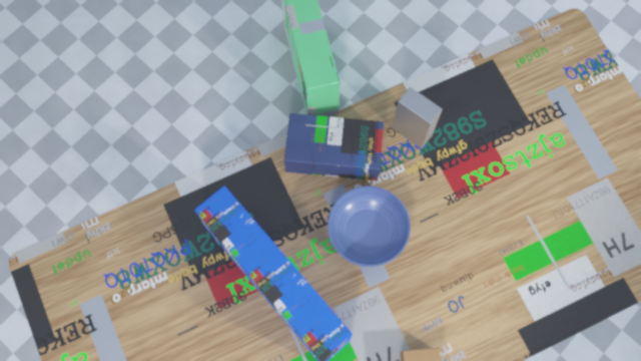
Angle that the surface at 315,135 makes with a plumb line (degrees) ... 90
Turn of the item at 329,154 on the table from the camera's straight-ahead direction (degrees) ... 84
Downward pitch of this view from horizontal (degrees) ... 72
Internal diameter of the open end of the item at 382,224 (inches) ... 3.2
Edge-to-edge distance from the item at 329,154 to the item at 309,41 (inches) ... 0.3
